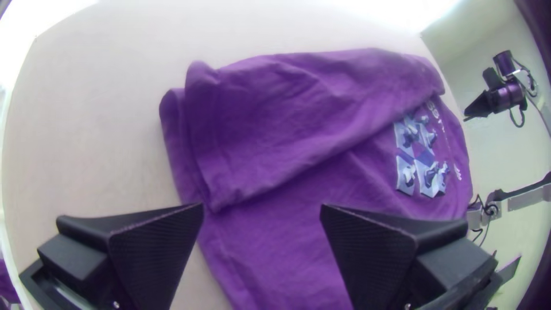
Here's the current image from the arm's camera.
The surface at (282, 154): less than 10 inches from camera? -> Yep.
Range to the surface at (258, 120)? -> 7.0 inches.
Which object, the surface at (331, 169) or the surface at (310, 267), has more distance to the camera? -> The surface at (331, 169).
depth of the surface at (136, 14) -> 7.4 inches.
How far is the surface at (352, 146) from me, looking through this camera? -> 8.1 inches.
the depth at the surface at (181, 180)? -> 6.2 inches.
